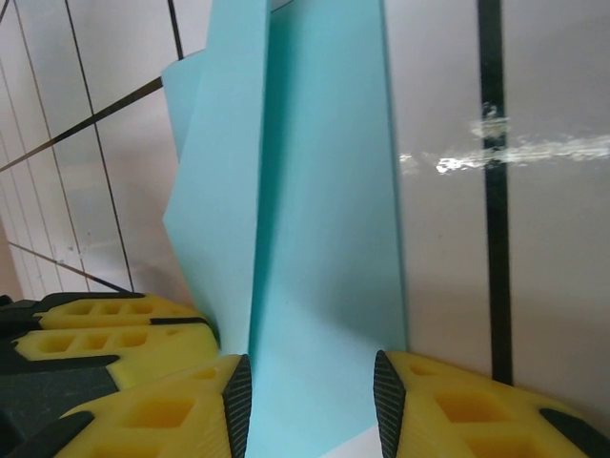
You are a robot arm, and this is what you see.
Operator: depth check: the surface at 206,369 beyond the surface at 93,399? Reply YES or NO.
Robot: NO
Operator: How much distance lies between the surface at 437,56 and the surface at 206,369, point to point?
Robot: That's roughly 7.8 centimetres.
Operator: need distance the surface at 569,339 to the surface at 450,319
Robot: Looks like 2.1 centimetres.
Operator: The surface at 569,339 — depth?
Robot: 6.5 centimetres or so.
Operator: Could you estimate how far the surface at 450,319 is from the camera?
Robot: It's 8.0 centimetres away.
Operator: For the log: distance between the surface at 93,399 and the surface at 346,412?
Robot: Estimated: 7.8 centimetres.
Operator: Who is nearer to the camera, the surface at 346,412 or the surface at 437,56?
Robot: The surface at 437,56 is the nearer one.
